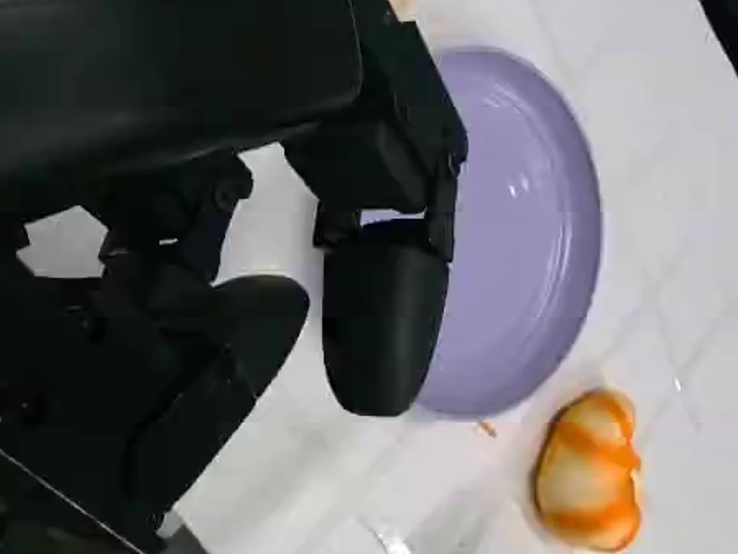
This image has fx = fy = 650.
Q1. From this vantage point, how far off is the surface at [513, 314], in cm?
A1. Around 38.2 centimetres.

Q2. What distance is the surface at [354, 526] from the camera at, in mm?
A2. 333 millimetres from the camera.

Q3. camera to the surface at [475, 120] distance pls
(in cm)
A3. About 35.0 centimetres from the camera.

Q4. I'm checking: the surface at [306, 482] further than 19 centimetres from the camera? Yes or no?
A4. Yes.

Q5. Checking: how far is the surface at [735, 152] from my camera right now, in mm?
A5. Maybe 537 millimetres.

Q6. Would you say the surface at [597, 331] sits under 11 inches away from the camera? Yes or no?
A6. No.

